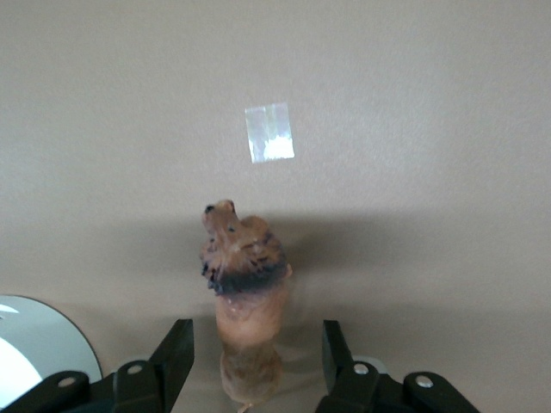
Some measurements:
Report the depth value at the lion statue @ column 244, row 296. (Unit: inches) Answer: 4.9 inches
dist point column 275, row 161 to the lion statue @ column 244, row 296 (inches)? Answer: 3.2 inches
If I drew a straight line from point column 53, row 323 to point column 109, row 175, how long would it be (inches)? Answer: 3.5 inches
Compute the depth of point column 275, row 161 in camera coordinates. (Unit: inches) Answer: 7.1 inches
